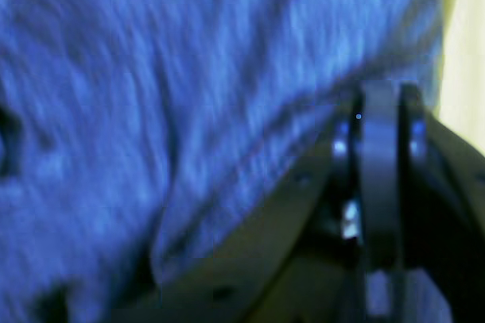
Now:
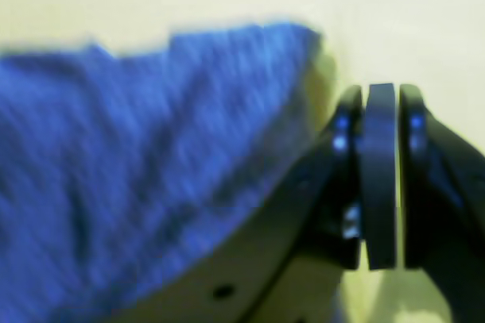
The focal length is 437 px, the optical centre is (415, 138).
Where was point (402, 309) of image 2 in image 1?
out of view
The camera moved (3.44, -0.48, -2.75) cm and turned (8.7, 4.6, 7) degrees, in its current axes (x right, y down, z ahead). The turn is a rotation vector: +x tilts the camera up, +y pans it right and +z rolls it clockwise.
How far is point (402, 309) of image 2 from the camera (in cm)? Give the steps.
Same point in image 1: out of view, so can't triangulate
Estimated depth ~ 18.4 cm
